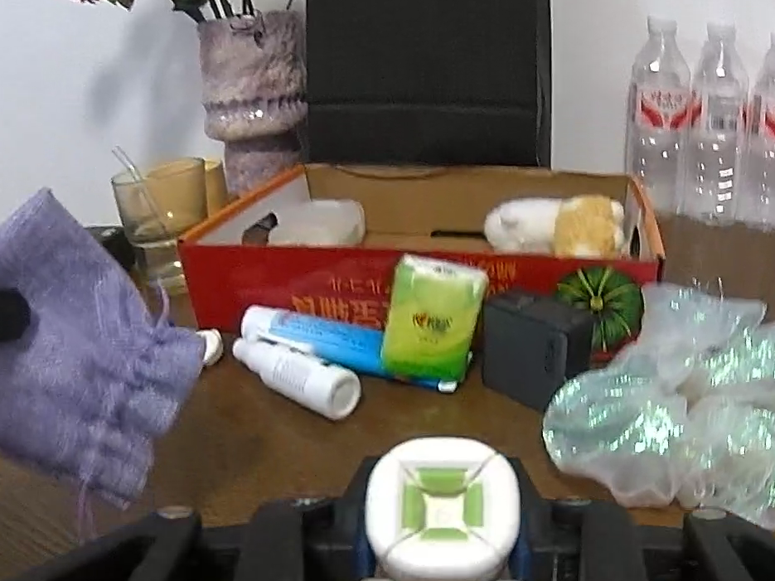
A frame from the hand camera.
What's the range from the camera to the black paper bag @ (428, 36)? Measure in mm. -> 572 millimetres.
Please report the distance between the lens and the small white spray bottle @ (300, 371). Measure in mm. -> 340 millimetres.
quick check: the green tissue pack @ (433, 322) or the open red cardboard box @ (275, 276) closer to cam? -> The green tissue pack.
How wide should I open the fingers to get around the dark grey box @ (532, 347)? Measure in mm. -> 63 millimetres.
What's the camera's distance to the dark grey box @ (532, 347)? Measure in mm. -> 334 millimetres.
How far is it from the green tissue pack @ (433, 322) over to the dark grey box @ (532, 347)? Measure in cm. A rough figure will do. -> 6 centimetres.
